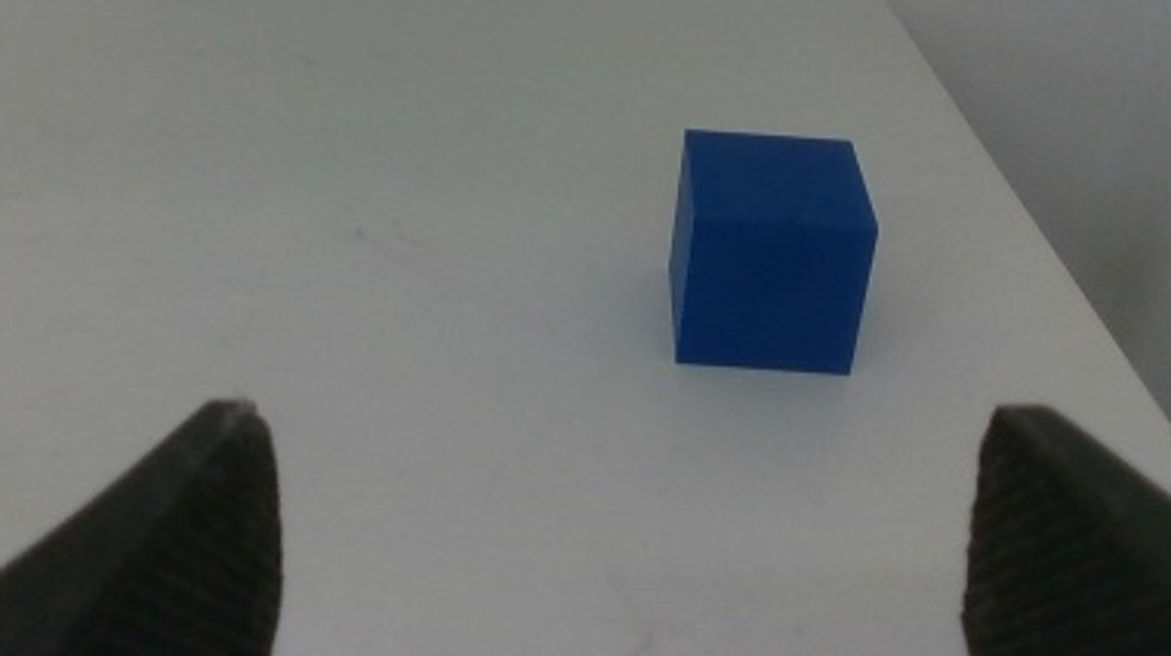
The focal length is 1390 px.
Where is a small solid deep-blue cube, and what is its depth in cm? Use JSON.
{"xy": [778, 217], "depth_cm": 36.9}
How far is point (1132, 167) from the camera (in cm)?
68.7
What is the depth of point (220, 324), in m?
0.399
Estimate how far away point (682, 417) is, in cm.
37.4
